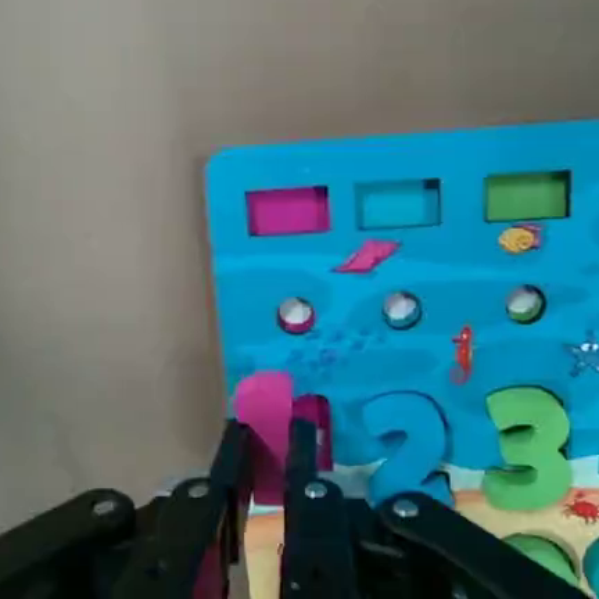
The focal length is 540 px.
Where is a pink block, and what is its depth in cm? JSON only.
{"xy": [264, 394], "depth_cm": 14.3}
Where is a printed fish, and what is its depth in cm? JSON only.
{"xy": [519, 239], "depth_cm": 16.9}
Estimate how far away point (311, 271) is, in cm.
17.5
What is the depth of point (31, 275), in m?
0.185
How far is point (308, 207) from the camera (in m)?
0.172
